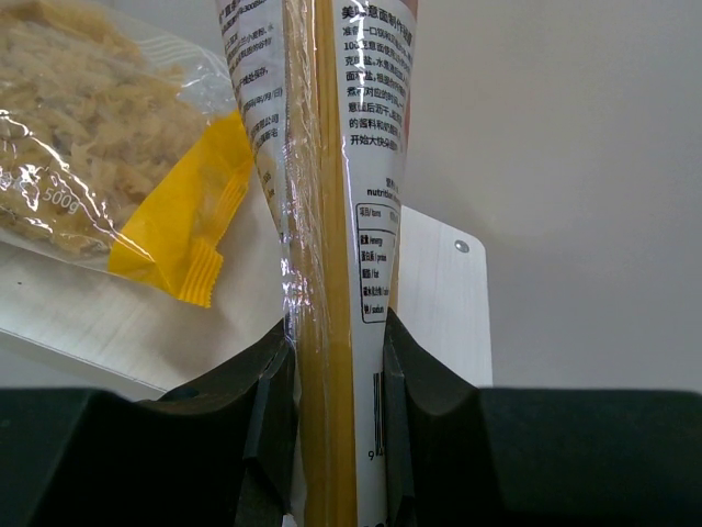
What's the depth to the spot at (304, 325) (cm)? 10.4
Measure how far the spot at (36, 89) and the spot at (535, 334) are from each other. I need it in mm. 349
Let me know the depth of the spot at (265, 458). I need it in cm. 7.5
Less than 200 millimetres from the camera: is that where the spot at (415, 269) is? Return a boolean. False
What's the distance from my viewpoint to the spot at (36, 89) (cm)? 17.5
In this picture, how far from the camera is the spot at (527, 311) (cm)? 34.3
